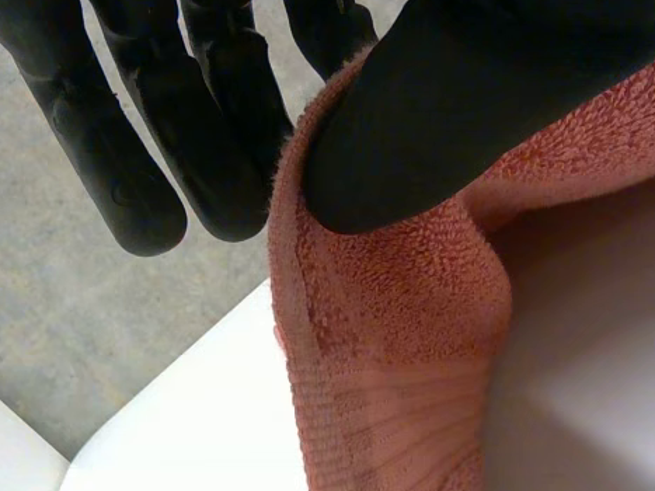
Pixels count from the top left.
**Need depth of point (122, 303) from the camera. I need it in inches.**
24.2 in

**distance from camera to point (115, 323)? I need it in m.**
0.616 m

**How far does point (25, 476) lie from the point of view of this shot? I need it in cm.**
53.1 cm

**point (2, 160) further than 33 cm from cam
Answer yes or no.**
Yes

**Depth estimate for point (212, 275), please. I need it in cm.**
63.6 cm

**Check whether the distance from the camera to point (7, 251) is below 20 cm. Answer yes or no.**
No

